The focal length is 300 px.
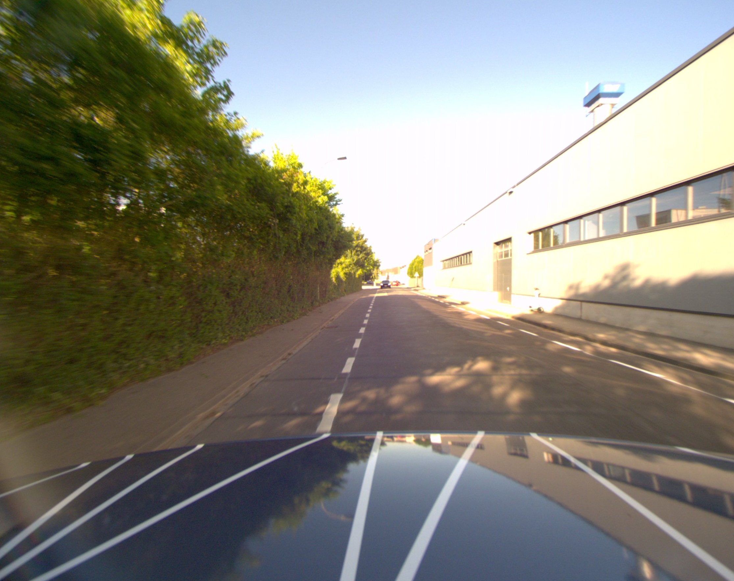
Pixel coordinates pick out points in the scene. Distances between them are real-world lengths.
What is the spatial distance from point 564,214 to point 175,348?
48.2 ft

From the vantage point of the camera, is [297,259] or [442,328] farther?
[297,259]

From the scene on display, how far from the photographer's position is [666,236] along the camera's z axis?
792 centimetres

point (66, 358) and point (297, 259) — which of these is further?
point (297, 259)

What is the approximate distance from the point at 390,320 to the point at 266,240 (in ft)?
20.0

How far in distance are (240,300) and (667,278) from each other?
11.6m

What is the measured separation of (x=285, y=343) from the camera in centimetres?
829

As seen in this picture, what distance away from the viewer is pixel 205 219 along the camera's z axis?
5.58 metres

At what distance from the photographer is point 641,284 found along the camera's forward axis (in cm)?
880

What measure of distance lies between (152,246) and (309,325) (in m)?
6.90

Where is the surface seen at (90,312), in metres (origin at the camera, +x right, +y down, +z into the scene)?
(-3.49, 0.27, 3.97)

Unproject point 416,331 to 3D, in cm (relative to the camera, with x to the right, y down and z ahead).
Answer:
(149, 121, 886)

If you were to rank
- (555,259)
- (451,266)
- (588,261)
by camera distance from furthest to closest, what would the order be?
(451,266), (555,259), (588,261)

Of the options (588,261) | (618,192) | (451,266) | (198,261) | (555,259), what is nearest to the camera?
(198,261)

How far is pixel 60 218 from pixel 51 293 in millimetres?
836

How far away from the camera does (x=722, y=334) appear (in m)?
6.63

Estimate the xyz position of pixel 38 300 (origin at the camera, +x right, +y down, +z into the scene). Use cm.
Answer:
(-355, 11, 341)

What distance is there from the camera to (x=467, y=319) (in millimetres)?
11248

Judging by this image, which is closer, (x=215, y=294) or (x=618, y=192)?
(x=215, y=294)

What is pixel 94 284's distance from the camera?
4.05 m

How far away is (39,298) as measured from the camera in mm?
3467

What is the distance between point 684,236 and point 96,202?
1210 centimetres

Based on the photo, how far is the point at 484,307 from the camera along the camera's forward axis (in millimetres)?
17404
